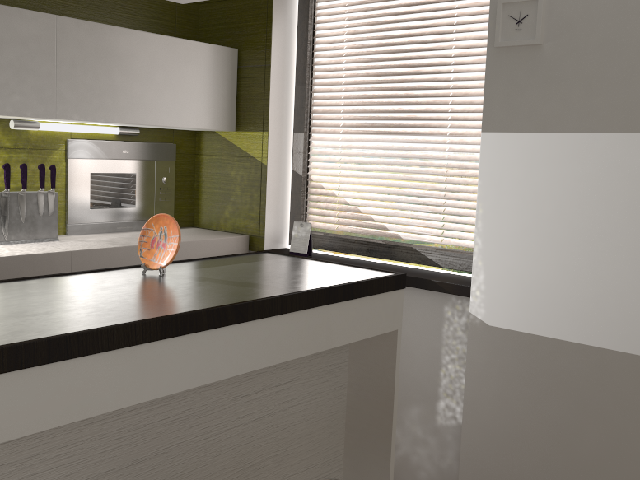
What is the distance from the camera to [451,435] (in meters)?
3.19

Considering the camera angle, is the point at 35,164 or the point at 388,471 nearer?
the point at 388,471

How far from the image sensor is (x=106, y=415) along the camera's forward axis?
6.15ft

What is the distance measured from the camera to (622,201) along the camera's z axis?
2567 mm

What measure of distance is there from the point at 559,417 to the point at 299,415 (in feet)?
3.29

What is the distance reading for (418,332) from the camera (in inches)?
128

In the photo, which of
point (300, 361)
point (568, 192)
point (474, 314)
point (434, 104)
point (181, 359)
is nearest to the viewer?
point (181, 359)

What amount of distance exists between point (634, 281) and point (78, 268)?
217 centimetres

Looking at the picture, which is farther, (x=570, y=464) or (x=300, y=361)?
(x=570, y=464)

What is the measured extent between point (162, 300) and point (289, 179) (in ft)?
6.78

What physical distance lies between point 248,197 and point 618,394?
6.73 ft

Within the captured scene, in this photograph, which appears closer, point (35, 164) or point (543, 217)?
point (543, 217)

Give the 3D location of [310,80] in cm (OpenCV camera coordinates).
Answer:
(-5, -83, 379)

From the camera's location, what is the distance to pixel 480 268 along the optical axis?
2.92 metres

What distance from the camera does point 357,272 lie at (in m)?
2.52

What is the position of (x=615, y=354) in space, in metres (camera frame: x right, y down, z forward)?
(1.04, 0.40, 2.62)

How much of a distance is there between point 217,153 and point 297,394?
188 cm

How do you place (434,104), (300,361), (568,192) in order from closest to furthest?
(300,361), (568,192), (434,104)

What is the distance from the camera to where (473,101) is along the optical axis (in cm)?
323

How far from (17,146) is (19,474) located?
1975 mm

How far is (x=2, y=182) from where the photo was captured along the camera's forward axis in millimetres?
3248

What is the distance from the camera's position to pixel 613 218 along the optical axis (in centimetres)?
259

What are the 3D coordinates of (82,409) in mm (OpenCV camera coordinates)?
(-514, 367, 1575)
